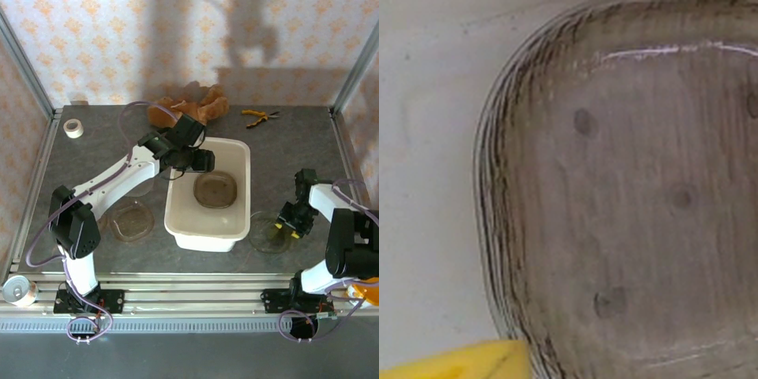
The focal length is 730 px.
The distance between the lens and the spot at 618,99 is twenty-six centimetres.
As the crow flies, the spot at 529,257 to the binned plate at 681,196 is six centimetres.
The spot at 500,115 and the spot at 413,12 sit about four centimetres from each other.
